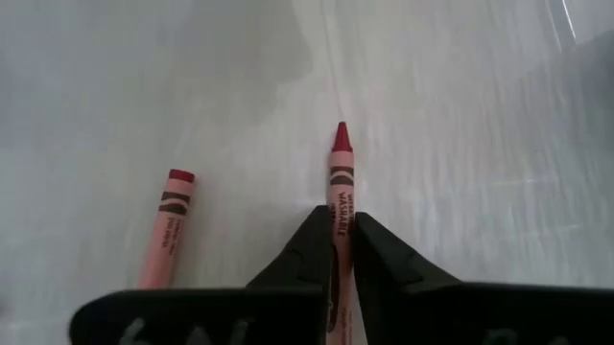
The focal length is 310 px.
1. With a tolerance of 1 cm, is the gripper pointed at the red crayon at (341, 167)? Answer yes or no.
No
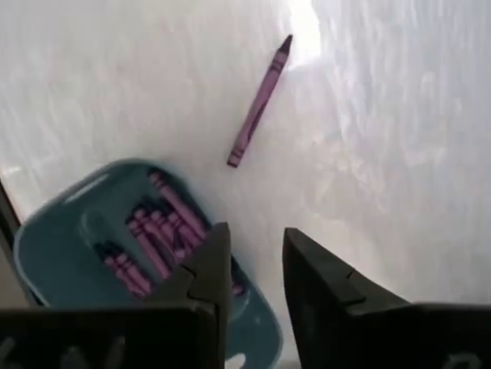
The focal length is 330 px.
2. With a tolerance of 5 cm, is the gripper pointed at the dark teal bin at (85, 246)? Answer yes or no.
No
